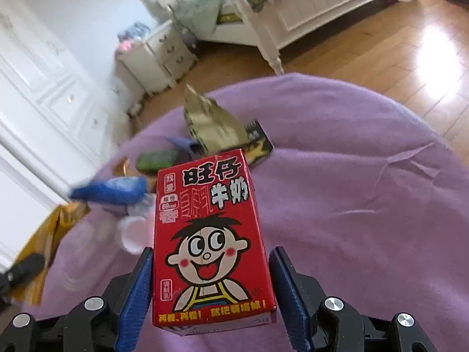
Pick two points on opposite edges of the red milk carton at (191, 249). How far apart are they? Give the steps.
Real span ≈ 4.9 cm
Edges: (153, 257), (261, 235)
Apparent span = sqrt((261 - 153)^2 + (257 - 235)^2) = 110 px
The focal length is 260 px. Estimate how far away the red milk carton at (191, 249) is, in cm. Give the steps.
Distance = focal length * real span / apparent span = 260 * 4.9 / 110 = 11.6 cm
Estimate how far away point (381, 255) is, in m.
0.125
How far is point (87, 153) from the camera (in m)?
1.150
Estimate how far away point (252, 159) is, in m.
0.244
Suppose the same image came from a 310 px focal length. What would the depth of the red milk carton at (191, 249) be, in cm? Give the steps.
Distance = focal length * real span / apparent span = 310 * 4.9 / 110 = 13.8 cm
